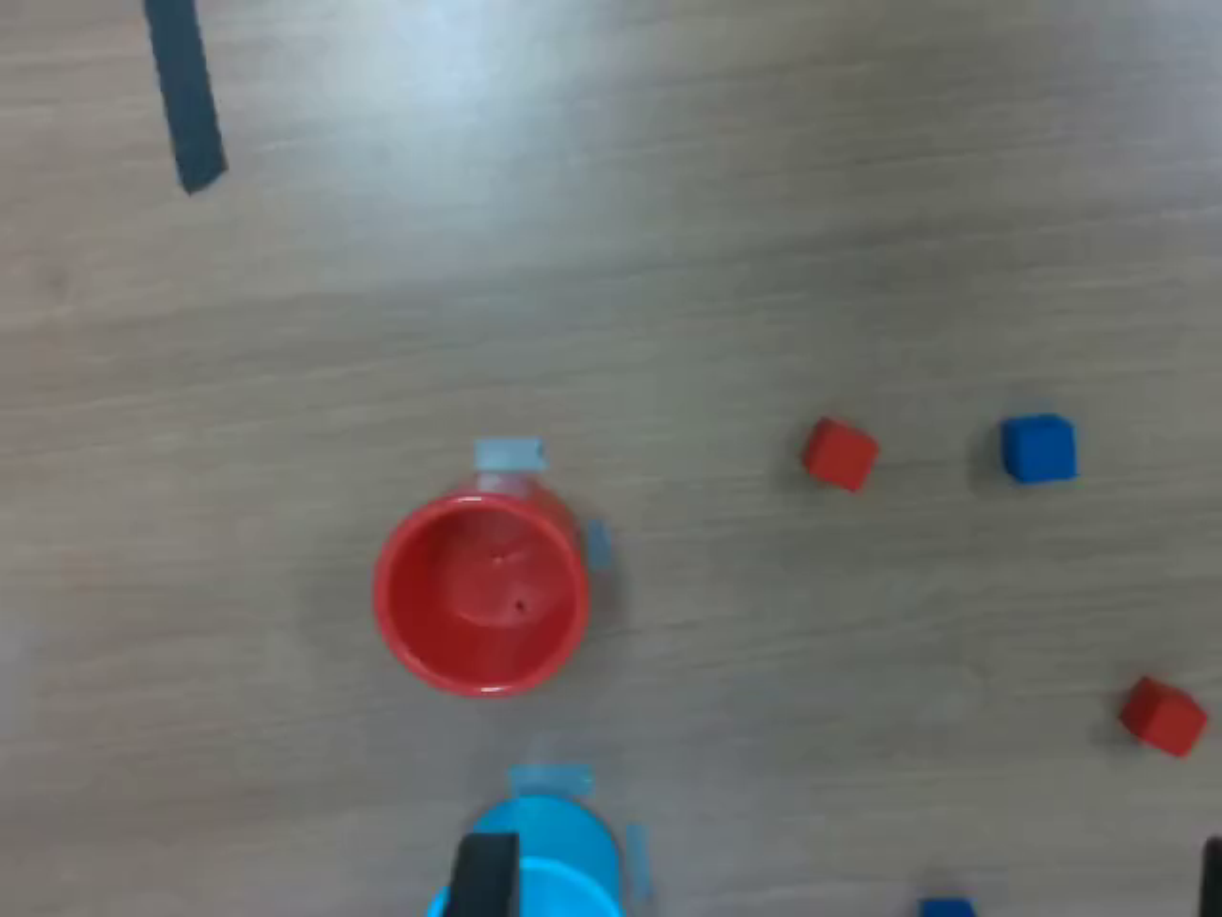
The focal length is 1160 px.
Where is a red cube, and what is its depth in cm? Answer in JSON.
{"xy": [837, 457], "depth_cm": 54.0}
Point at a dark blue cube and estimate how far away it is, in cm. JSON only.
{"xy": [1037, 444], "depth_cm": 53.6}
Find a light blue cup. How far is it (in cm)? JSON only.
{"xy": [569, 877], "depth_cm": 54.0}
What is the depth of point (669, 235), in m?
0.545
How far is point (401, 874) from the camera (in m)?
0.626
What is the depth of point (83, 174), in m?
0.548
